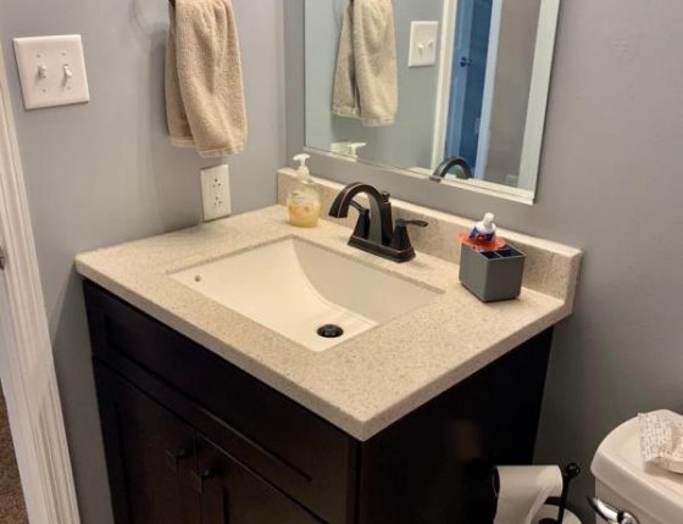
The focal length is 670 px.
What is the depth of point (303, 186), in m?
1.465
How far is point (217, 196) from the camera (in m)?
1.468
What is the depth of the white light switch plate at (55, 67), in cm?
115.0
